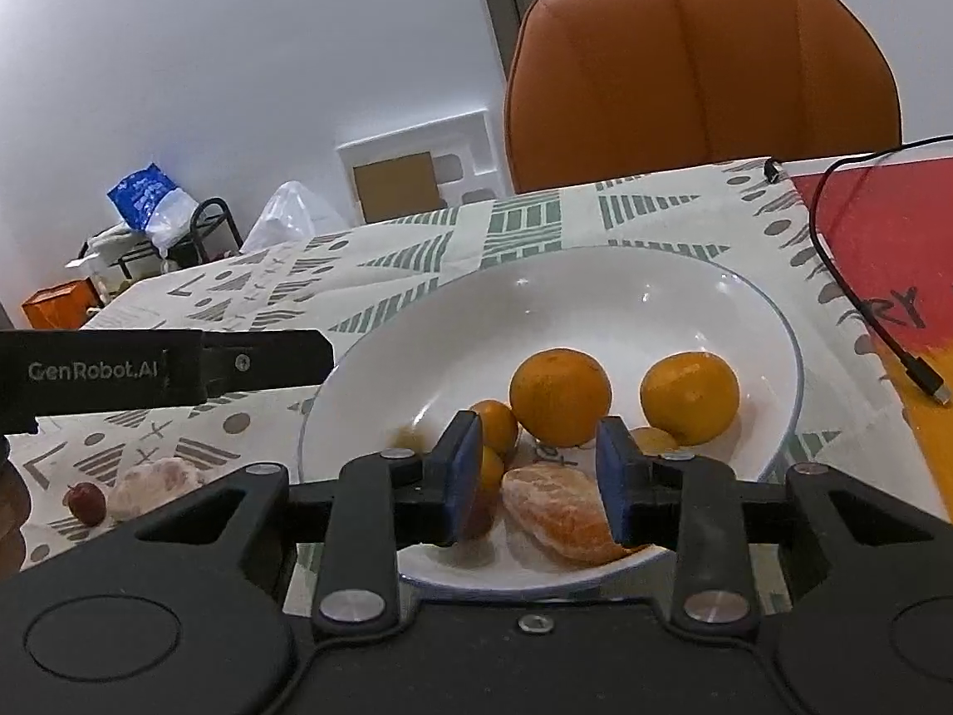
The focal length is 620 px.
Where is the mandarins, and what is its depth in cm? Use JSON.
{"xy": [561, 396], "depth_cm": 23.9}
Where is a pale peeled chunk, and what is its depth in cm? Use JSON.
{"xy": [158, 483], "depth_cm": 26.7}
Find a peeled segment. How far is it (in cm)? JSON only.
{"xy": [561, 516], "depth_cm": 19.2}
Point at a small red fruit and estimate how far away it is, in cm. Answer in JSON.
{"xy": [85, 500], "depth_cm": 26.6}
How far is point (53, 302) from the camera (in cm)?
196.1
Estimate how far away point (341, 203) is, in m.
1.84
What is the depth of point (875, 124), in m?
0.64
